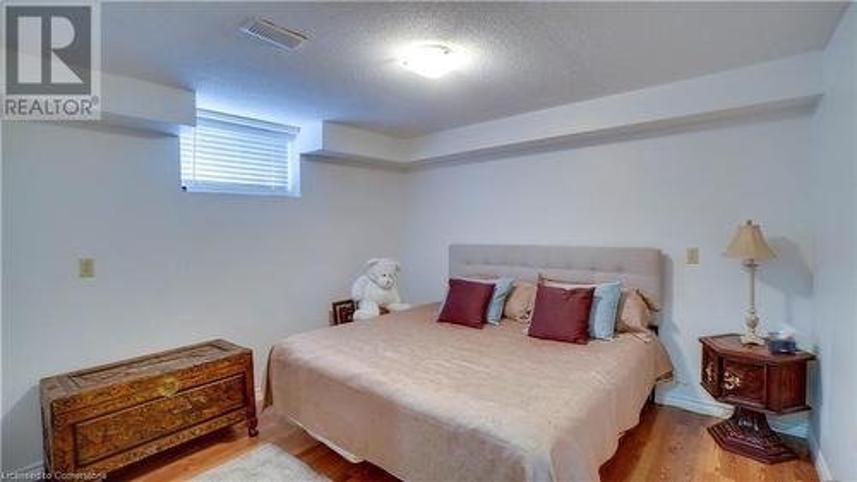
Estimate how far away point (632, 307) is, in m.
2.81
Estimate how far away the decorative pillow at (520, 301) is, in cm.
329.5
